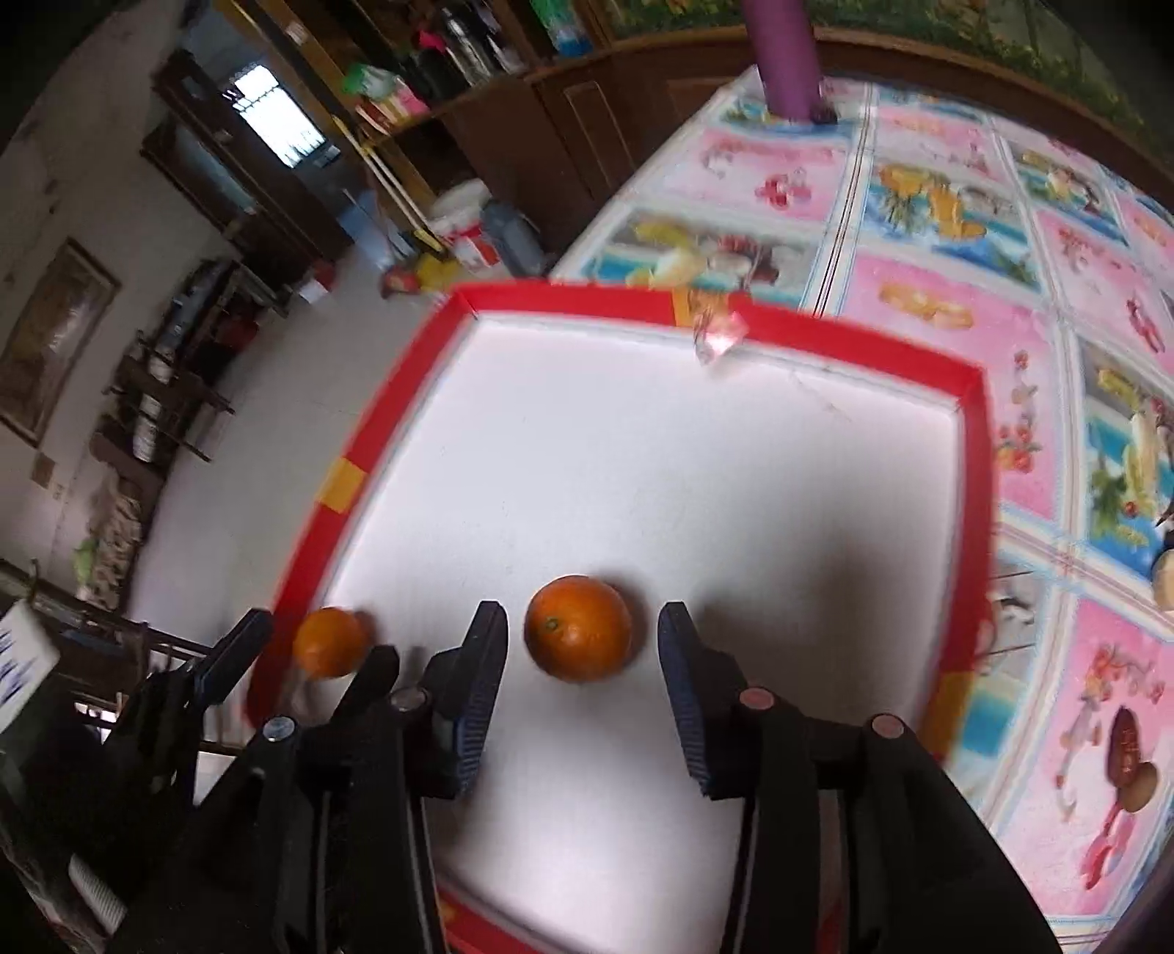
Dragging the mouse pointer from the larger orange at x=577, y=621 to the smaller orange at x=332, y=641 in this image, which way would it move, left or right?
left

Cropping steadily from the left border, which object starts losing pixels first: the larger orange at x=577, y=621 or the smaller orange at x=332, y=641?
the smaller orange

